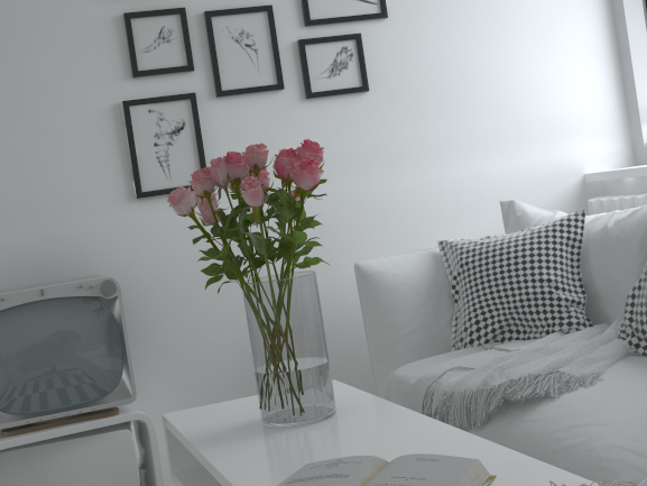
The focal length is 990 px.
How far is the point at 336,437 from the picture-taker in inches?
76.7

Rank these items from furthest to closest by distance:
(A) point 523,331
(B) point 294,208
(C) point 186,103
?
(C) point 186,103, (A) point 523,331, (B) point 294,208

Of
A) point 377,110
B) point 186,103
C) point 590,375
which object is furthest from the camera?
point 377,110

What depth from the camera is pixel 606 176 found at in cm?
346

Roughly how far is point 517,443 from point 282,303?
627 mm

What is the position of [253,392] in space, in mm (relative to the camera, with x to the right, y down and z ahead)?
(-223, 476, 3186)

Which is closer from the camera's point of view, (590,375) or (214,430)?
(214,430)

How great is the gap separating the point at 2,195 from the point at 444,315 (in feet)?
4.52

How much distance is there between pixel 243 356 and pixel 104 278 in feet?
2.22

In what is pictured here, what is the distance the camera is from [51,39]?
9.78 feet

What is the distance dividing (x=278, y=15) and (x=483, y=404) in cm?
148

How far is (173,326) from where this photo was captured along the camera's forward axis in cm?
310

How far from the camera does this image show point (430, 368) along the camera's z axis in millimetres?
2765

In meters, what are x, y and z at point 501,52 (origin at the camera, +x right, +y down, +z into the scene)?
(0.61, -0.66, 3.47)

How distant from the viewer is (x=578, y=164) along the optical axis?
3565 mm

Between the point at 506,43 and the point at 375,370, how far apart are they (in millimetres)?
1256

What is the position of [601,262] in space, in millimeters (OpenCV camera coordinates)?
(781, 53, 2866)

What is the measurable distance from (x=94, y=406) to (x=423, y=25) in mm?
1681

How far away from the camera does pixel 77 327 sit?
2.64 metres

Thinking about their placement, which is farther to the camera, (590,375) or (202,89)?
(202,89)

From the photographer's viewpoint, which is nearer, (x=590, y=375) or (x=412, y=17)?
(x=590, y=375)

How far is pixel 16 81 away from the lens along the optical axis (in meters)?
2.95

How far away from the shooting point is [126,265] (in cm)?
305
